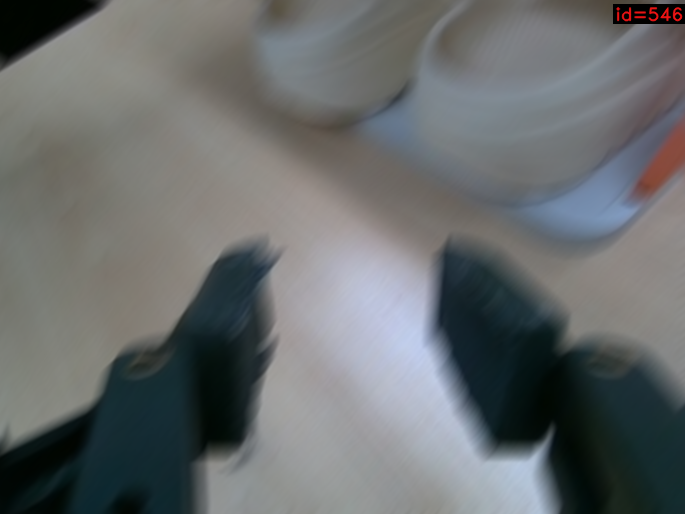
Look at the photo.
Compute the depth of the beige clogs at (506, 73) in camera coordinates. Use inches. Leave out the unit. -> 8.4
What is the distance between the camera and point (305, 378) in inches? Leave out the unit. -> 7.6
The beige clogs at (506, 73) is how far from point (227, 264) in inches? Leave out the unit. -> 6.9
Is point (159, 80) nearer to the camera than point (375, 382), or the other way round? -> point (375, 382)
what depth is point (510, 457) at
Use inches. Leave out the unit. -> 6.4
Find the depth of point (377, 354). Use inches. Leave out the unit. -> 7.6
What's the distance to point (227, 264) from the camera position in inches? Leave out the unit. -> 3.8
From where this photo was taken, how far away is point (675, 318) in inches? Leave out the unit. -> 7.0
